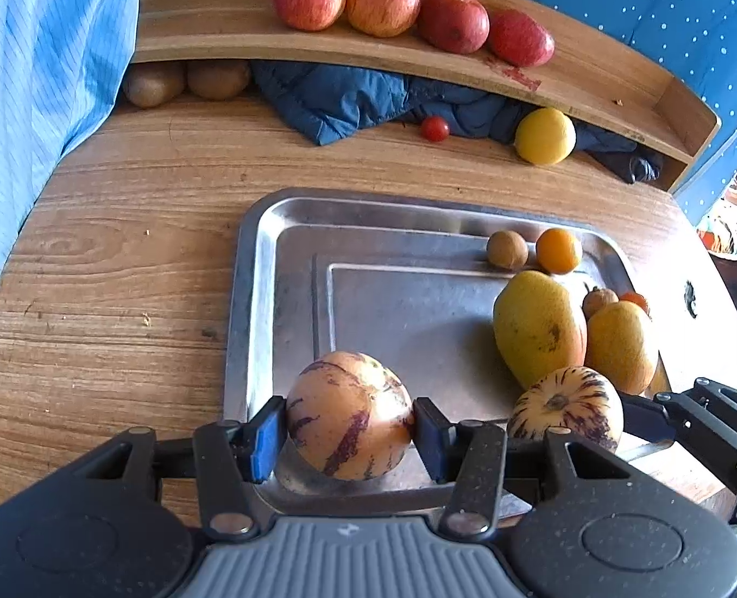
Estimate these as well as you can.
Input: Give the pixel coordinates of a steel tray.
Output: (259, 237)
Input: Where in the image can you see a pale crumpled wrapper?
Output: no pale crumpled wrapper visible
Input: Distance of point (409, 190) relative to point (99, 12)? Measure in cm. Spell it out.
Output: twenty-nine centimetres
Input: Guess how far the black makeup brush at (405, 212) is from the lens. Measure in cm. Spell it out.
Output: black makeup brush not visible
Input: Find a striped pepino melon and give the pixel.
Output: (349, 414)
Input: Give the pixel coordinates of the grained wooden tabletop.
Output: (118, 269)
